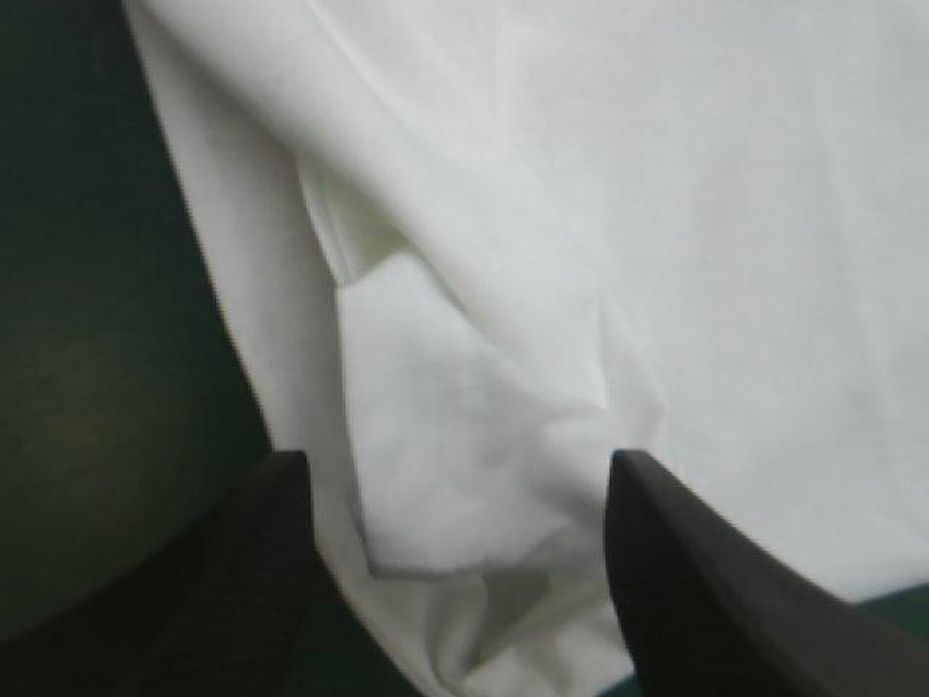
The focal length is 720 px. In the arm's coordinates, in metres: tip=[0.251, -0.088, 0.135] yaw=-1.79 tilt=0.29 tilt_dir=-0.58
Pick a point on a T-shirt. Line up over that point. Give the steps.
T-shirt: at (653, 218)
Going straight down, the gripper lands at: (441, 423)
Error right in the image ≈ 0.051 m
Error up in the image ≈ 0.048 m
Image right, in the arm's axes = (cos(yaw), sin(yaw)) = (cos(-1.79), sin(-1.79)) = (-0.217, -0.976)
Image up, in the arm's axes = (-sin(yaw), cos(yaw)) = (0.976, -0.217)
Move = error right × image right + error up × image up = 0.051 × (-0.217, -0.976) + 0.048 × (0.976, -0.217) = (0.036, -0.060) m
Target = tip + move = (0.251, -0.088) + (0.036, -0.060) = (0.287, -0.148) m
Length of the move = √(0.036² + (-0.060)²) = 0.070 m
Lined up already (within 0.02 m)? 0.070 ≥ 0.02, so no
